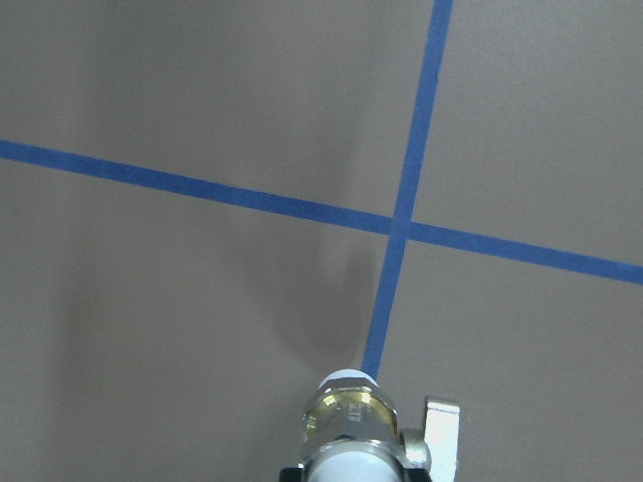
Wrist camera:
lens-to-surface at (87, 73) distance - 254 mm
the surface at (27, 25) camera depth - 252 mm
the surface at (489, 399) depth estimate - 265 mm
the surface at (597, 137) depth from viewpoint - 253 mm
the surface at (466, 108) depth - 252 mm
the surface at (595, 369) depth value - 263 mm
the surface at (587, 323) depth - 261 mm
